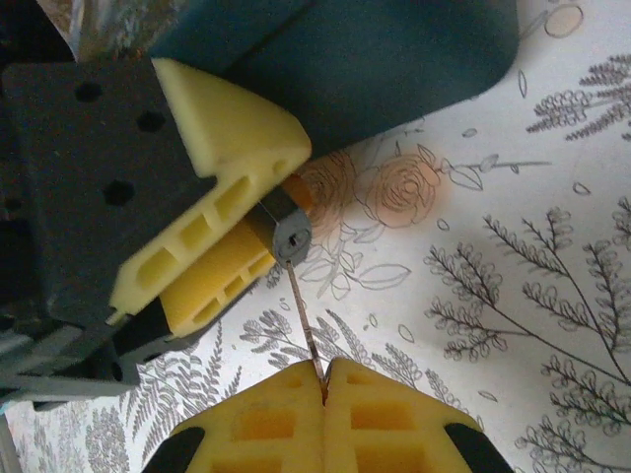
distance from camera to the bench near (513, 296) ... 4 inches
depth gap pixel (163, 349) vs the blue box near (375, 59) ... 1 inch
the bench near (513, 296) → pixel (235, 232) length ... 3 inches
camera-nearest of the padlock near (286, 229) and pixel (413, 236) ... The padlock near (286, 229)
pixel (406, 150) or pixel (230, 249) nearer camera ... Pixel (230, 249)
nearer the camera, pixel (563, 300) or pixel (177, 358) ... Pixel (563, 300)
